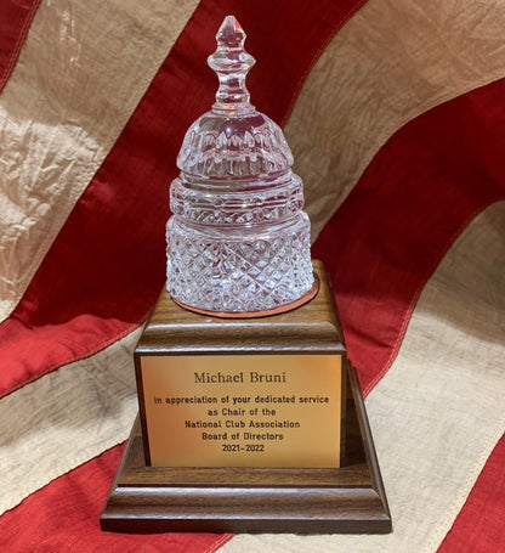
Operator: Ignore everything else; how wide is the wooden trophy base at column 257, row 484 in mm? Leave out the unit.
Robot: 144
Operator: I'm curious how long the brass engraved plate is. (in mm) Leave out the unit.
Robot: 101
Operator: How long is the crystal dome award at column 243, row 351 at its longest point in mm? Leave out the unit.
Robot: 264
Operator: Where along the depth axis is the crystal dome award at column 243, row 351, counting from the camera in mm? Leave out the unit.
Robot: 523
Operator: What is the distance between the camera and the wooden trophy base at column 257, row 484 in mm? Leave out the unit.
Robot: 543
